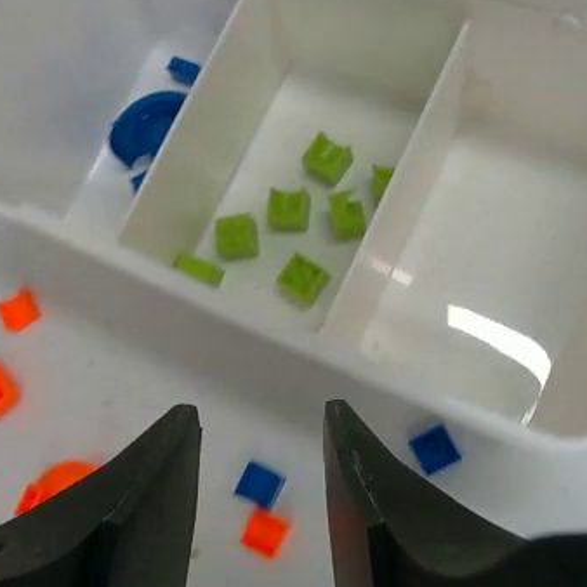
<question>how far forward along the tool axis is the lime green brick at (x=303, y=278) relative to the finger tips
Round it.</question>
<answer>12 cm.</answer>
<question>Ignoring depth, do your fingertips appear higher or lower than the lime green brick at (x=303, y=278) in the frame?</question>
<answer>Lower.</answer>
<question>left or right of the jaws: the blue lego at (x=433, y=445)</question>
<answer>Right.</answer>
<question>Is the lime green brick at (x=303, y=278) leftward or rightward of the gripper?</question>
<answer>Right.</answer>
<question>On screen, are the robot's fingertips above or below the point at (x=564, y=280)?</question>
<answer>Below.</answer>
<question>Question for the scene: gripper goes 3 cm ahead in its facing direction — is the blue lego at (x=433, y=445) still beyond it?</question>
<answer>Yes.</answer>
